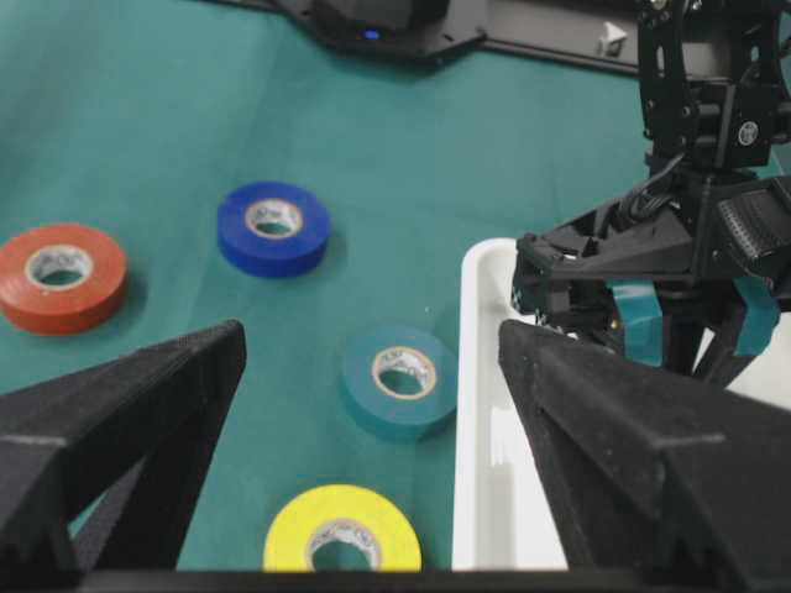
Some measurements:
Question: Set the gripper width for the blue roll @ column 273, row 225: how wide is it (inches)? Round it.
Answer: I'd put it at 3 in.

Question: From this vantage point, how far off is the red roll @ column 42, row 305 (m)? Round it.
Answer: Maybe 0.43 m.

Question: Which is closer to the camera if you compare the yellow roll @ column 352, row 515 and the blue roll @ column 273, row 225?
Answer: Should be the yellow roll.

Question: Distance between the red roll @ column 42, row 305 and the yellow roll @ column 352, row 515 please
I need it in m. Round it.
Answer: Best guess: 0.20 m.

